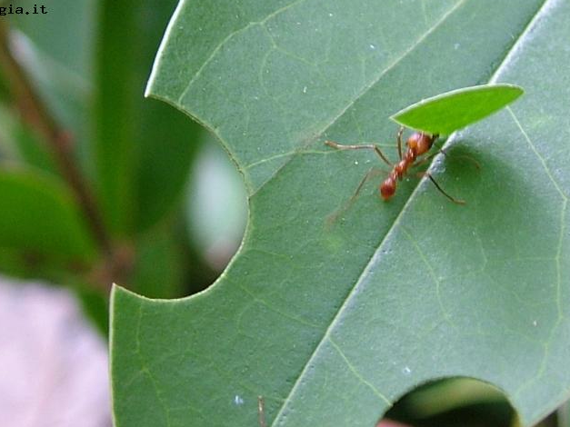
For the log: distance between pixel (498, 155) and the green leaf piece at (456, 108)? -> 0.3 inches
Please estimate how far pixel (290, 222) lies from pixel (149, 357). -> 0.6 inches
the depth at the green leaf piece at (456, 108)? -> 3.8 inches
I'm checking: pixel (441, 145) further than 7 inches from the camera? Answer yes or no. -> no
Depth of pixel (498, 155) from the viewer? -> 4.1 inches
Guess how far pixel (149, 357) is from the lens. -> 4.0 inches
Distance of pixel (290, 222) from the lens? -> 4.0 inches
